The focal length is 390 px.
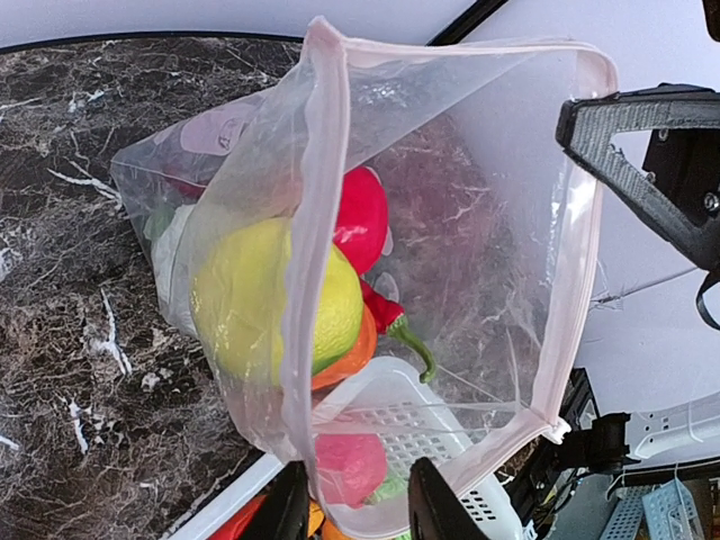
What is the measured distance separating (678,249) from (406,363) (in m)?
0.205

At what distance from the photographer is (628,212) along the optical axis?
54.1cm

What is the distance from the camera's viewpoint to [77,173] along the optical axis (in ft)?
0.902

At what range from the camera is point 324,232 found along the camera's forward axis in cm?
7.1

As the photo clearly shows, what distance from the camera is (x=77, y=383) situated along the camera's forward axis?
231 millimetres

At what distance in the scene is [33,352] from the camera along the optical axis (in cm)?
21.6

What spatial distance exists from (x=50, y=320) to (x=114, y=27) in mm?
348

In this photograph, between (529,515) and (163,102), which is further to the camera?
(529,515)

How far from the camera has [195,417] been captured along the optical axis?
27.5cm

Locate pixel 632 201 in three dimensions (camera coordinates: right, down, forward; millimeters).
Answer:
(96, -24, 105)

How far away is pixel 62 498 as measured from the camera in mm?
192

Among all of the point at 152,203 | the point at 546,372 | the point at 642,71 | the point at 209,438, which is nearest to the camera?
the point at 546,372

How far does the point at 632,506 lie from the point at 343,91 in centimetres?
94.9

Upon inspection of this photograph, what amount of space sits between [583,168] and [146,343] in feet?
0.994

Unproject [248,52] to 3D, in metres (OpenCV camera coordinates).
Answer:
(-0.134, -0.286, 0.437)

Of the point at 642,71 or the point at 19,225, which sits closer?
the point at 19,225

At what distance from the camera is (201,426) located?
0.276 m

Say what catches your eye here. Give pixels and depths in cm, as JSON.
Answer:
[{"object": "red chili", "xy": [396, 318], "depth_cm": 25.0}]
